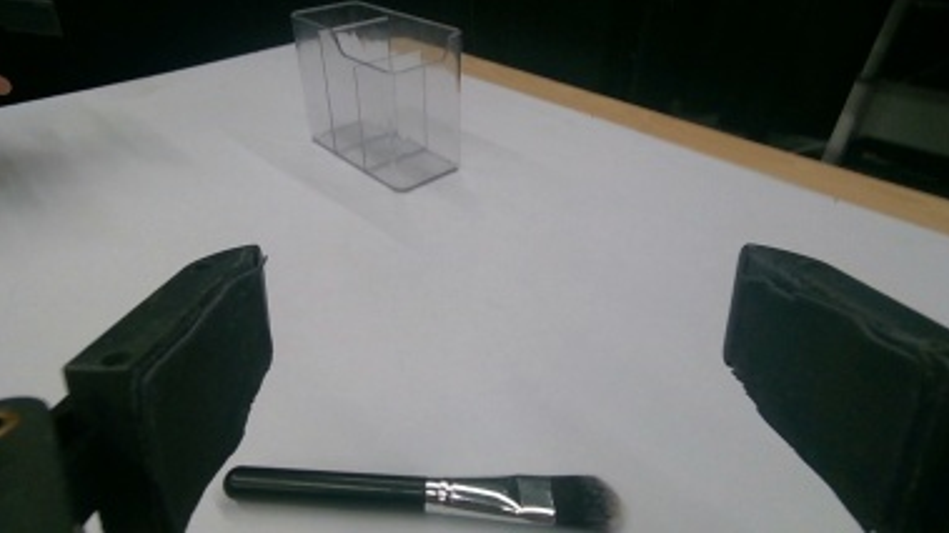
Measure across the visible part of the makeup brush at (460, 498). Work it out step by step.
Actual span ≈ 14.0 cm
Edge pixels: (226, 492), (616, 503)
Span in pixels = √((616 - 226)² + (503 - 492)²) = 390 px
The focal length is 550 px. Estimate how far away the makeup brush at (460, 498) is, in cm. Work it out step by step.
Depth = focal length × actual span / span in pixels = 550 × 14.0 / 390 = 19.7 cm
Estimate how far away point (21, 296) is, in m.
0.291
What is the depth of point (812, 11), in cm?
173.1
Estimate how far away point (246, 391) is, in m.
0.083
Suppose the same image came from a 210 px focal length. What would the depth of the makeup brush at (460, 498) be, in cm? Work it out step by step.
Depth = focal length × actual span / span in pixels = 210 × 14.0 / 390 = 7.5 cm
